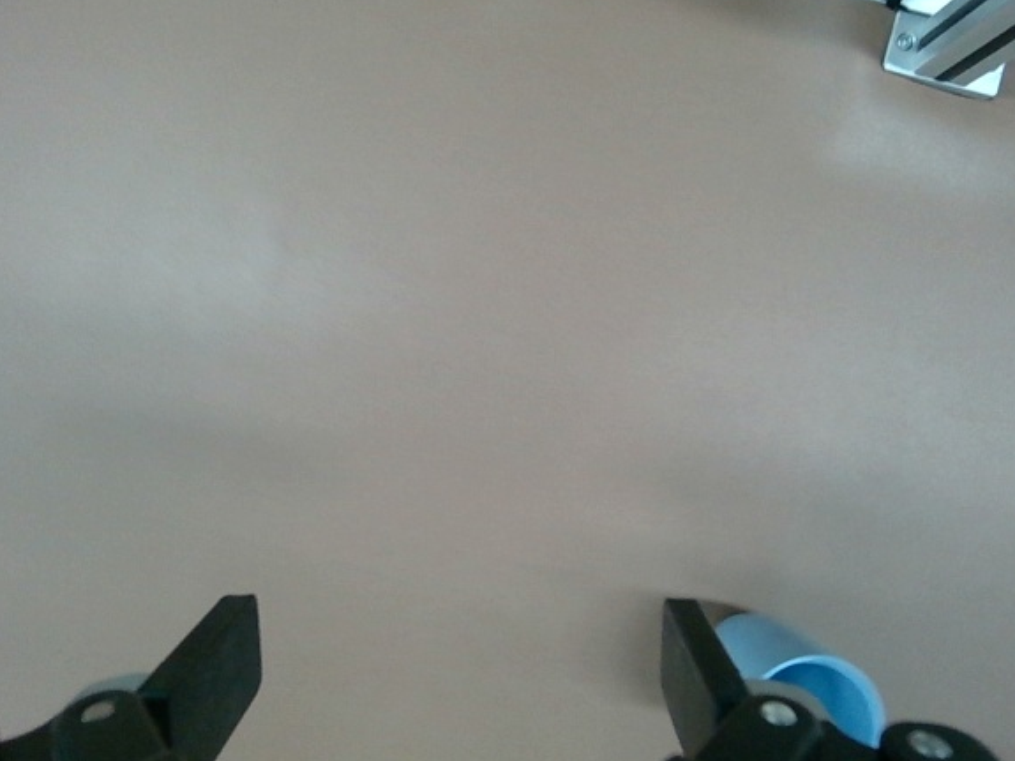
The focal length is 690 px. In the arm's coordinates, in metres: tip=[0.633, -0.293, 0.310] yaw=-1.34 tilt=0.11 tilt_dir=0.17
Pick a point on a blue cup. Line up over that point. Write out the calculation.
Blue cup: pixel (766, 650)
Where the gripper would land: (486, 480)
Error right in the picture ~ 0.161 m
Error up in the picture ~ -0.093 m
Picture right, in the arm's axes = (cos(yaw), sin(yaw)) = (cos(-1.34), sin(-1.34)) = (0.229, -0.973)
Picture up, in the arm's axes = (-sin(yaw), cos(yaw)) = (0.973, 0.229)
Move = error right * picture right + error up * picture up = 0.161 * (0.229, -0.973) + (-0.093) * (0.973, 0.229) = (-0.054, -0.178) m
New position = tip + move = (0.633, -0.293) + (-0.054, -0.178) = (0.579, -0.471) m
Distance to move = sqrt((-0.054)**2 + (-0.178)**2) = 0.186 m
Lined up before moving (within 0.02 m)? 0.186 >= 0.02, so no
